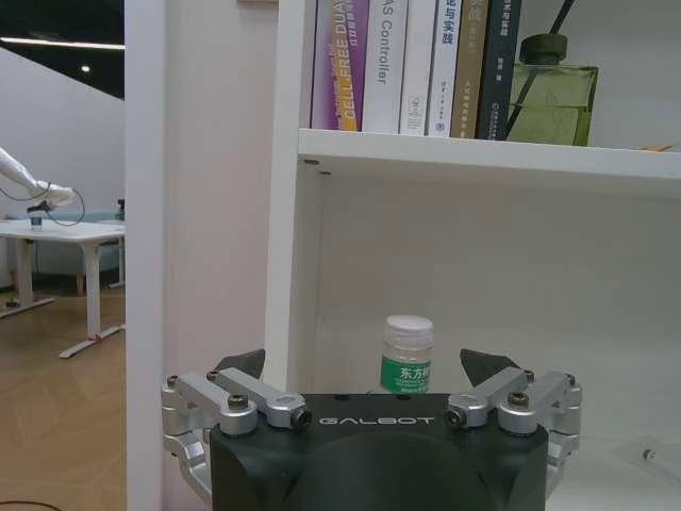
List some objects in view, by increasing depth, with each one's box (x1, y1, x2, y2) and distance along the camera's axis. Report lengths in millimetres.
book: [477, 0, 521, 141], 325 mm
book: [427, 0, 462, 137], 327 mm
clear plastic bottle: [381, 315, 434, 394], 328 mm
book: [362, 0, 408, 134], 334 mm
book: [450, 0, 488, 138], 334 mm
book: [399, 0, 437, 136], 336 mm
book: [312, 0, 369, 131], 337 mm
green glass bottle: [508, 34, 598, 146], 391 mm
white table: [0, 219, 124, 359], 2433 mm

